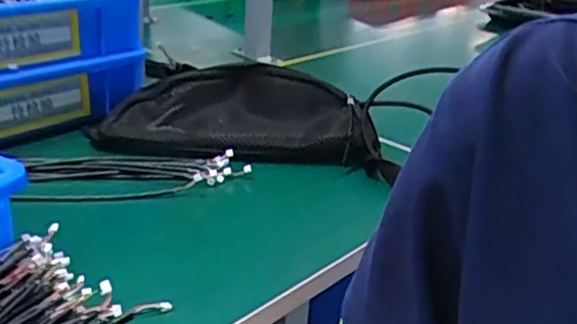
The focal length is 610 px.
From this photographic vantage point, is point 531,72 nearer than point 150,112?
Yes

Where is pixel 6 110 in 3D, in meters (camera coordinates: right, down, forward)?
(-0.288, -0.052, 0.629)

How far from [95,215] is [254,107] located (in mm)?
204

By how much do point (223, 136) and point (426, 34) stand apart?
3.583 ft

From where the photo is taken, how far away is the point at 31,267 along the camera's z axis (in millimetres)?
400

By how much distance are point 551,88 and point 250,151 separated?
1.326 feet

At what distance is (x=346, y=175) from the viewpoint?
24.41 inches

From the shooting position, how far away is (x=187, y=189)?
0.56 meters

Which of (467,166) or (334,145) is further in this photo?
(334,145)

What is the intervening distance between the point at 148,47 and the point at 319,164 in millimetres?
456

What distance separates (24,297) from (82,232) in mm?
162

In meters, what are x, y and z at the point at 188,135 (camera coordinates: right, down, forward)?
(-0.106, -0.028, 0.650)

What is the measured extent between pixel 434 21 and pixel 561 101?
1.43m

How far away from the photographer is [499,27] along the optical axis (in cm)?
129.5

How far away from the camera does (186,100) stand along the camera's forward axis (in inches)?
25.69

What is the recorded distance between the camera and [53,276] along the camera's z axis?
0.41 metres

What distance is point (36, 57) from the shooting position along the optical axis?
0.62m

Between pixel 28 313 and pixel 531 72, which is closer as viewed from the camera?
pixel 531 72

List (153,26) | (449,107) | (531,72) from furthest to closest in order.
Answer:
(153,26) → (449,107) → (531,72)

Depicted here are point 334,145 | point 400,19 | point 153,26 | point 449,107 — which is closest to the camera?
point 449,107

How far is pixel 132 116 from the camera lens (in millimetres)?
647

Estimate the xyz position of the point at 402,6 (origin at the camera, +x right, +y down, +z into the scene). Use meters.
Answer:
(0.278, -0.379, 1.493)

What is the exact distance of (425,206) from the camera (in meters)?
0.28
